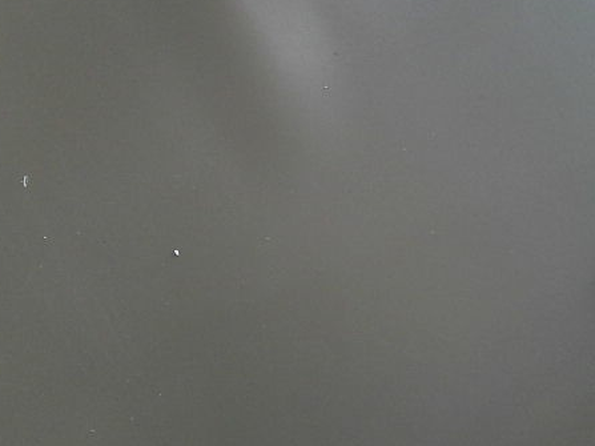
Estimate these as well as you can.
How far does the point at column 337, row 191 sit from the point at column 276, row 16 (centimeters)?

12.2

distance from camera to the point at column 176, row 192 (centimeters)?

37.6

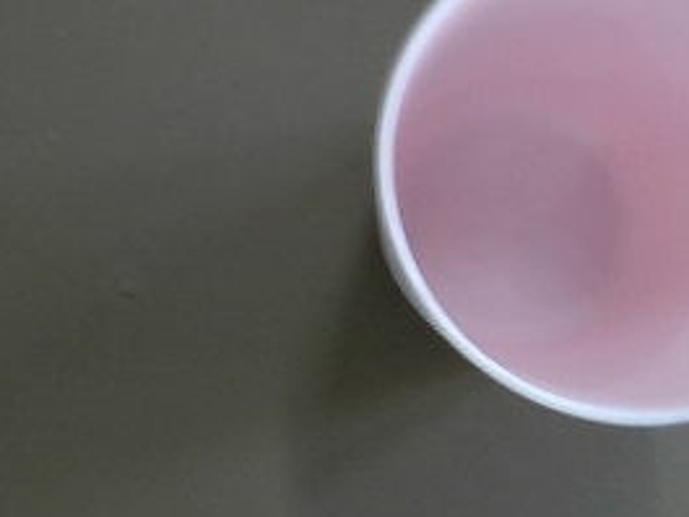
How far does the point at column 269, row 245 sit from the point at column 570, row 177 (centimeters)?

6.6

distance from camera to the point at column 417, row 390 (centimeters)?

26.2

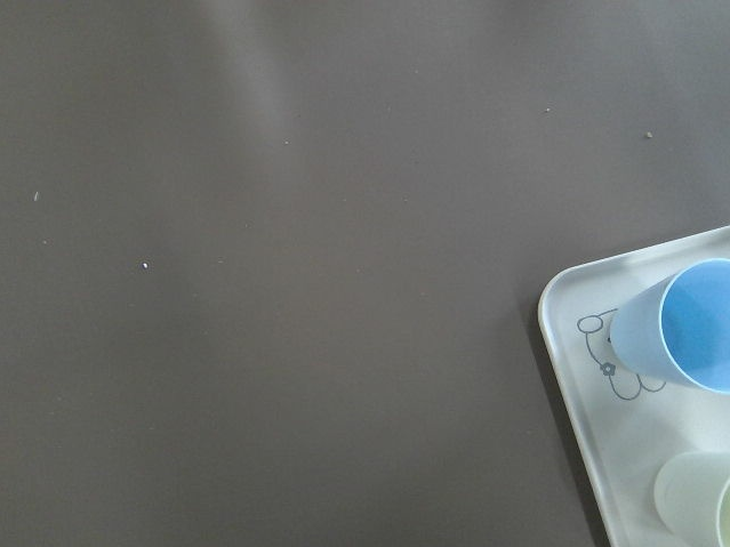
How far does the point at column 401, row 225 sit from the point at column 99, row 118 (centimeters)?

24.7

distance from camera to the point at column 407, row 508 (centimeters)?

35.7

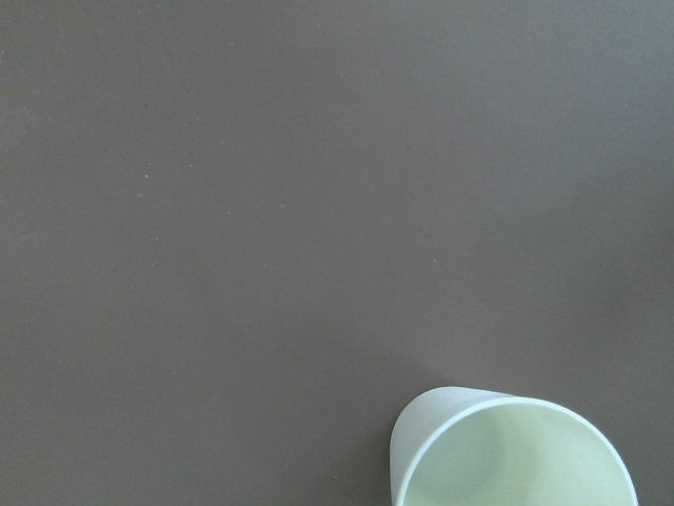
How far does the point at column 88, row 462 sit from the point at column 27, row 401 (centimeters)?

3.7

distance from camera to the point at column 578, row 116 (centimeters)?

21.9

